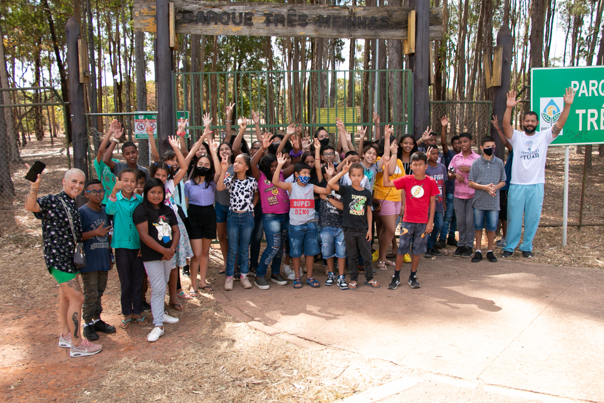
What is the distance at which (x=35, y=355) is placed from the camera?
3.79 m

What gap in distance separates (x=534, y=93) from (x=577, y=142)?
101 cm

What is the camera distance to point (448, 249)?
22.2 feet

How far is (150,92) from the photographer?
48.9 meters

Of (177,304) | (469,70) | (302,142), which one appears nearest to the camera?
(177,304)

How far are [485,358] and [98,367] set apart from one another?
3.08 metres

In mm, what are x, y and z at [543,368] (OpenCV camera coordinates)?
(1787, 1234, 3268)

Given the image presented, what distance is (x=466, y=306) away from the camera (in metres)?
4.48

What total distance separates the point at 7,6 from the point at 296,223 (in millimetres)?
19605

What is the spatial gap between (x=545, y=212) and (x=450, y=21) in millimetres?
23709

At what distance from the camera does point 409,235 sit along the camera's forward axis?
17.1 feet

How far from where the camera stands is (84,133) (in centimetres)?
645

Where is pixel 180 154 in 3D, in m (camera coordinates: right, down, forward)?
(-1.35, -0.52, 4.90)

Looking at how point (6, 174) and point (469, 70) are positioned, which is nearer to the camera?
point (6, 174)

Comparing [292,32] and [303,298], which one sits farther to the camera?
[292,32]

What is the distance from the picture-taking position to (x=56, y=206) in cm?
366

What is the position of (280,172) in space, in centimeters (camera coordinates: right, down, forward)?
(-26, -35, 538)

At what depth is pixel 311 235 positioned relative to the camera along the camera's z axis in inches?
207

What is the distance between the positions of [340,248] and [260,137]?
77.1 inches

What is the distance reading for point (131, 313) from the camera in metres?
4.35

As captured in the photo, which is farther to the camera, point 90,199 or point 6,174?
point 6,174

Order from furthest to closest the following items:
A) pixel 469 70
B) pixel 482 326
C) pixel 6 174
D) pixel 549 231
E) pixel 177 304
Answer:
1. pixel 469 70
2. pixel 6 174
3. pixel 549 231
4. pixel 177 304
5. pixel 482 326

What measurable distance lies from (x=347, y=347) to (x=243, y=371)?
34.8 inches
